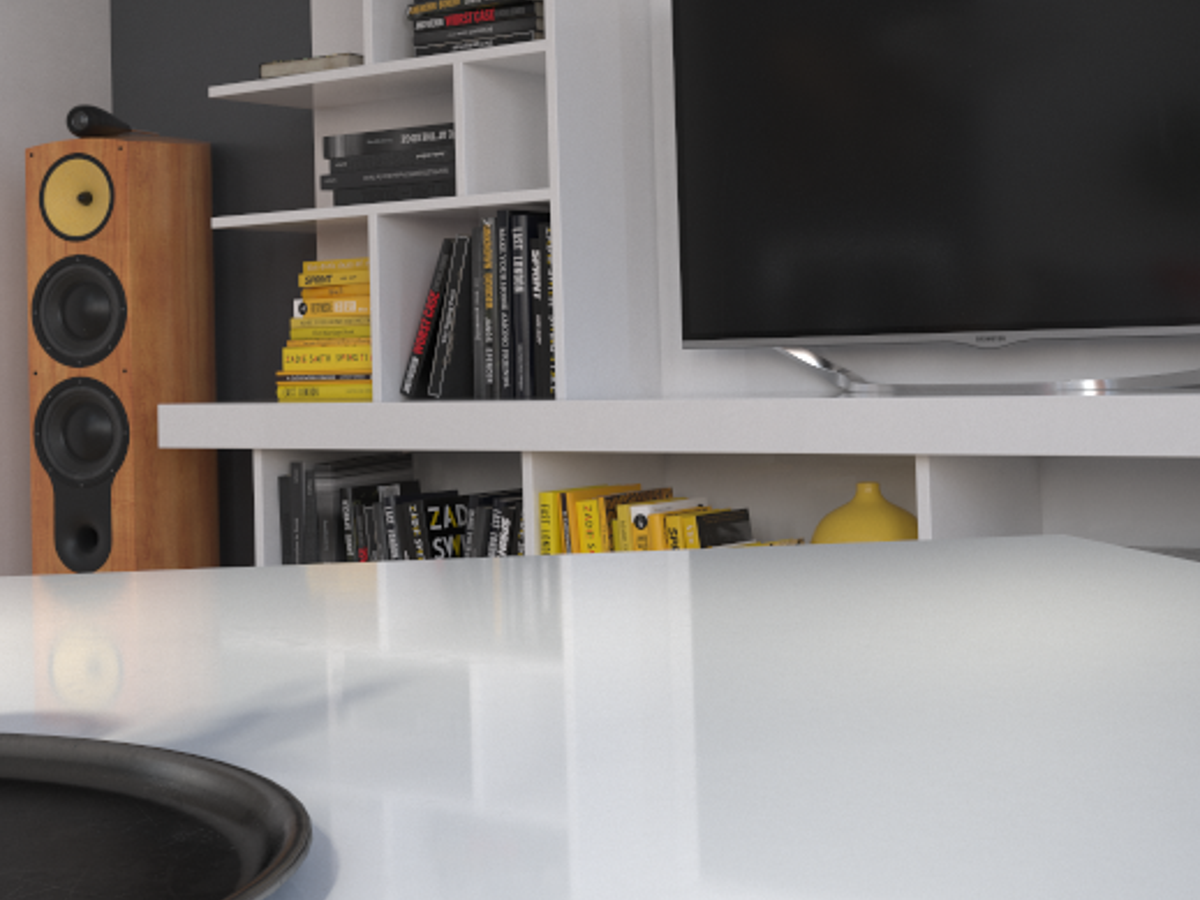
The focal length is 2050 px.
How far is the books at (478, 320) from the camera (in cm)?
366.5
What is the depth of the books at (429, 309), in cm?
374.9
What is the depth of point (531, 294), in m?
3.597
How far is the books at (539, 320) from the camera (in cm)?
358.7
